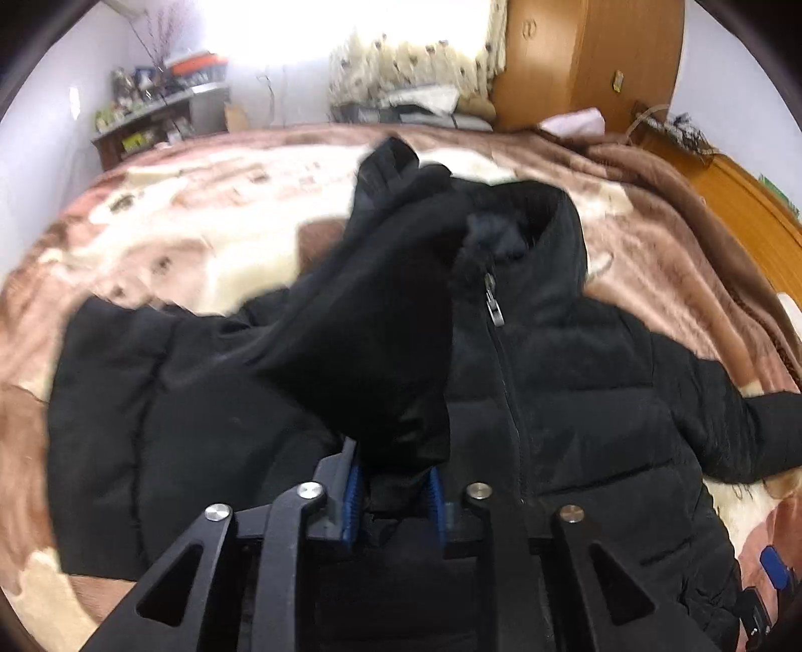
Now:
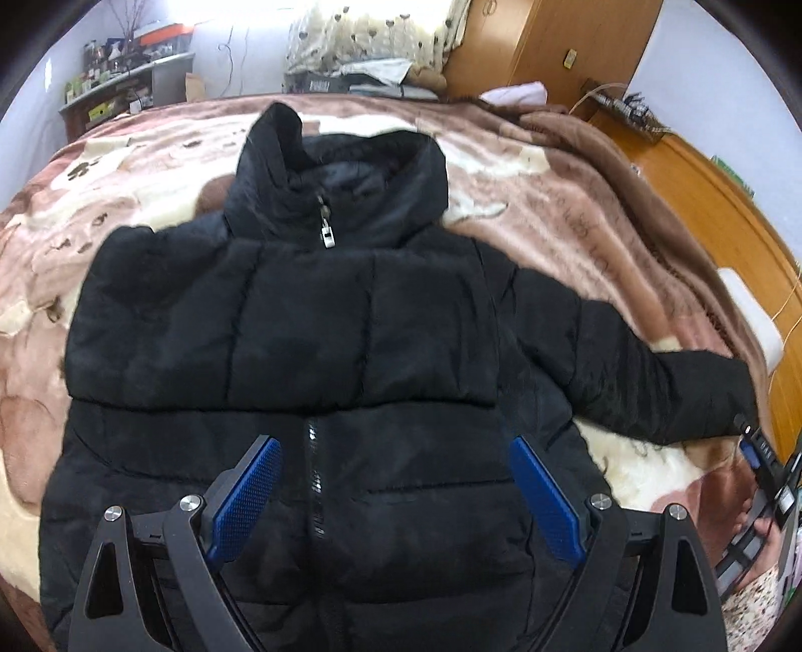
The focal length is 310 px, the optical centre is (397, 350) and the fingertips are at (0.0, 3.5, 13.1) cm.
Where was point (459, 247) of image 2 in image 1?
[608, 318]
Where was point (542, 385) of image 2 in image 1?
[688, 455]
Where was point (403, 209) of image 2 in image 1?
[560, 279]
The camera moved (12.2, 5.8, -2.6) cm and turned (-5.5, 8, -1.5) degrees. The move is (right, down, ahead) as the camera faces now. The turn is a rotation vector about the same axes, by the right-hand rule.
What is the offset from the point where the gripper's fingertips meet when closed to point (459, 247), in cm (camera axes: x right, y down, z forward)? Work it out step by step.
Same point in image 1: (608, 318)
Lens distortion: too large to triangulate
Depth by eye ≈ 33.0 cm
Right of the camera ≈ 6.9 cm
Down from the camera ≈ -11.6 cm
From the fingertips = (right, down, depth) − fingertips = (6.9, -11.6, 33.0) − (0.0, 3.5, 13.1) = (6.9, -15.1, 19.9) cm
Would closing now pinch that exact spot? no
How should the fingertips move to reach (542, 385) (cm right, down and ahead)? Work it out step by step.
Same point in image 1: (688, 455)
Lens distortion: too large to triangulate
Depth by eye ≈ 26.2 cm
Right of the camera ≈ 13.3 cm
Down from the camera ≈ 3.3 cm
From the fingertips = (right, down, depth) − fingertips = (13.3, 3.3, 26.2) − (0.0, 3.5, 13.1) = (13.3, -0.2, 13.1) cm
Would closing now pinch that exact spot? no
